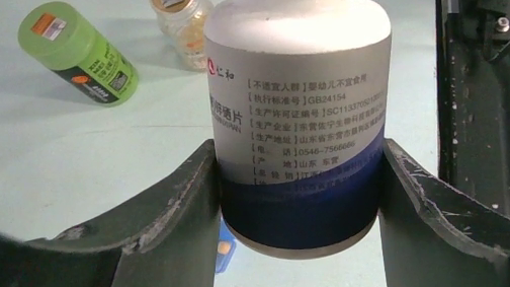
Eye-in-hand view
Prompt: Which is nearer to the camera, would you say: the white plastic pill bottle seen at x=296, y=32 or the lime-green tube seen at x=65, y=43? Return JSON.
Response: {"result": "white plastic pill bottle"}

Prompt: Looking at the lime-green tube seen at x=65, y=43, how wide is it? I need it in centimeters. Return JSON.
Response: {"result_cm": 4.6}

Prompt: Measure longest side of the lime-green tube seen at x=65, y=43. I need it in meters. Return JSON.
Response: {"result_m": 0.110}

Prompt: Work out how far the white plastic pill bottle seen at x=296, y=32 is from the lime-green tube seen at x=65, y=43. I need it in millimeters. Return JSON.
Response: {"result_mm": 299}

